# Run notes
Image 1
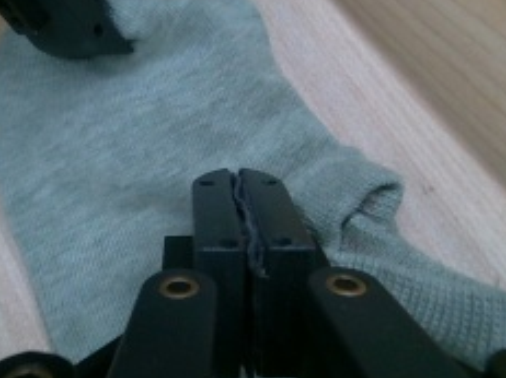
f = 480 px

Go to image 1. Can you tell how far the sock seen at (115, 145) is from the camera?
0.101 meters.
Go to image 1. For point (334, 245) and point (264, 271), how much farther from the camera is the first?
0.028 meters.
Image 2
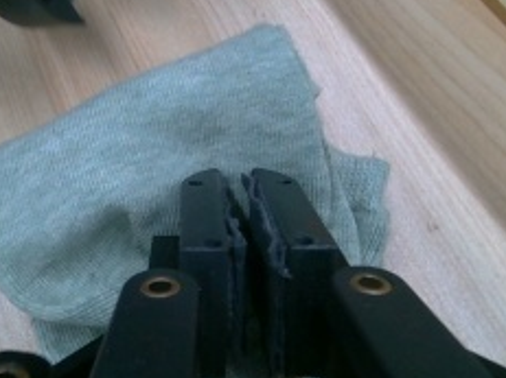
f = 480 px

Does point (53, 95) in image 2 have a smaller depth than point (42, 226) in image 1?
No.
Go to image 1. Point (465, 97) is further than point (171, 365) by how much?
0.081 meters.
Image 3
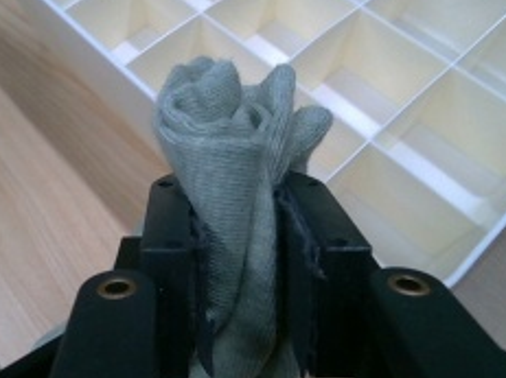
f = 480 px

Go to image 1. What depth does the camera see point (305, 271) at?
0.070 meters.
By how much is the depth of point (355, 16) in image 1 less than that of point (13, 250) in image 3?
0.104 meters.
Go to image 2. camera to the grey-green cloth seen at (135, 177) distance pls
0.086 meters.
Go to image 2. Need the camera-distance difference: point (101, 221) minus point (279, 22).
-0.066 meters.
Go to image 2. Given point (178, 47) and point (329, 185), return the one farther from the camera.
Point (178, 47).
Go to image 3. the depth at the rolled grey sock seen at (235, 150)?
0.087 meters.
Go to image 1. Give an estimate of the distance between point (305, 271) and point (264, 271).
0.006 meters.
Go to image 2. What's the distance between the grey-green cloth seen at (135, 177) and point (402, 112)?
0.086 meters.
